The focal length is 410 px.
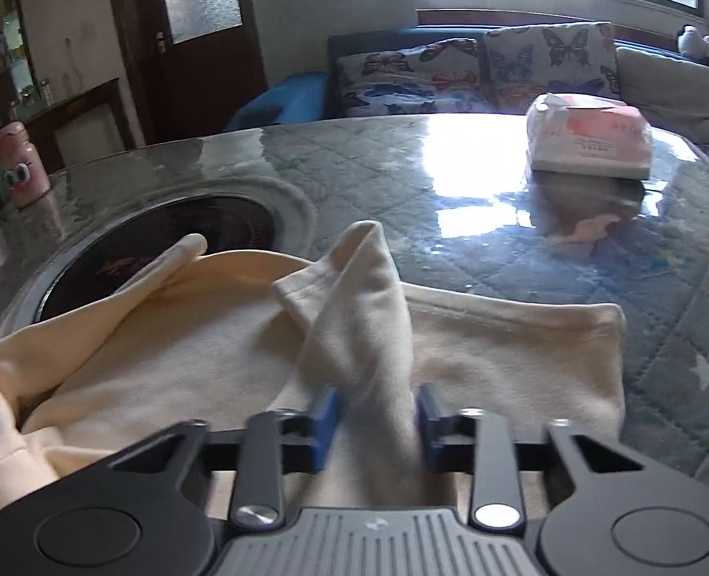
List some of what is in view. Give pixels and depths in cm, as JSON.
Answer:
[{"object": "pink-and-white tissue pack", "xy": [590, 140], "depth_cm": 31.0}, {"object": "cream garment", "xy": [243, 356], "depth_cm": 20.4}, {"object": "folded sleeve", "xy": [360, 312], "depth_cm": 17.7}]

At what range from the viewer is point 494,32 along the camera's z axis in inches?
56.04

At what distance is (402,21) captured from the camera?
1.630 meters

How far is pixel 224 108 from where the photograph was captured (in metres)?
2.150

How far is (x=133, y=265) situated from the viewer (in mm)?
315

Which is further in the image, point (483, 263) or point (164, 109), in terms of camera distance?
point (164, 109)

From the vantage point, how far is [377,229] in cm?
22.0

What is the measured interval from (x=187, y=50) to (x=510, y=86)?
5.861ft

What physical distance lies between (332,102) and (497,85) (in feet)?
2.307

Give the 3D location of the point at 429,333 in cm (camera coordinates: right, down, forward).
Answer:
(3.7, 2.2, 19.9)

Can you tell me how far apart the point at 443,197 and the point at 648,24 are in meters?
2.765

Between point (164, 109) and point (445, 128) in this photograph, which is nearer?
point (445, 128)

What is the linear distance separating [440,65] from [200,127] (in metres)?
1.475

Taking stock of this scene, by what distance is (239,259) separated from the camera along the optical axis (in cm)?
25.3

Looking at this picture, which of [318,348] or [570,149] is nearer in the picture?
[318,348]

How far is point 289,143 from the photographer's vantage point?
19.13 inches

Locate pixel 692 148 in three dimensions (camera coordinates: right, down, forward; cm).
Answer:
(43.7, -18.7, 37.9)

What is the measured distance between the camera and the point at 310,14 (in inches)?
64.97
